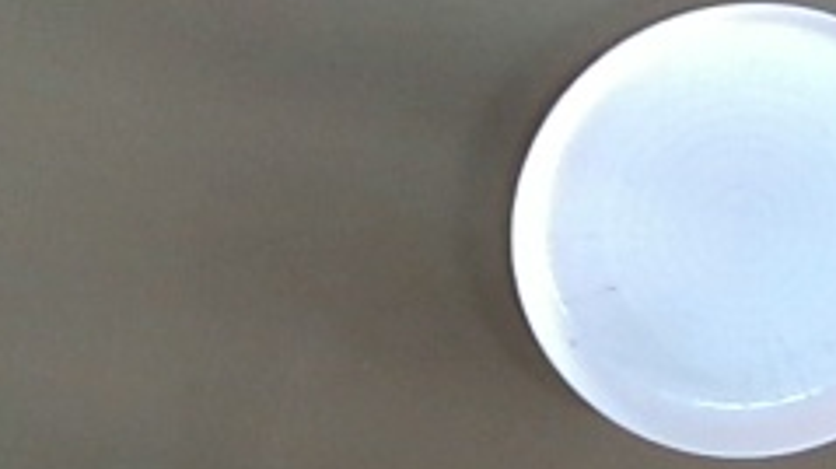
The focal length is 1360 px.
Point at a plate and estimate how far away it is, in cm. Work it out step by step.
Position in the image: (750, 201)
Endpoints: (748, 5), (748, 456)
Size in the image = 456 - 5 = 451 px
Real size ≈ 18.3 cm
Depth = focal length * real size / size in the image = 1360 * 18.3 / 451 = 55.2 cm
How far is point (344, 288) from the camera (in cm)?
55.6
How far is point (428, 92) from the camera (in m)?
0.539
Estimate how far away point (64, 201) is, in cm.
55.1
